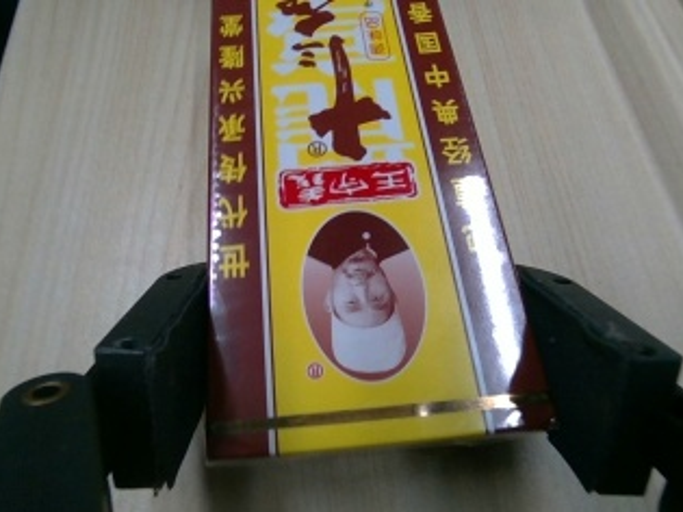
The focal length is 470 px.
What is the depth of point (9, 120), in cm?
12.9
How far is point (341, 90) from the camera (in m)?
0.10
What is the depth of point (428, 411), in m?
0.07
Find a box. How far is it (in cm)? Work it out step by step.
Position in the image: (374, 352)
Edges: (211, 229), (501, 229)
Size in the image = 501 - 211 = 290 px
Physical size ≈ 5.1 cm
Depth = focal length × physical size / size in the image = 470 × 5.1 / 290 = 8.3 cm
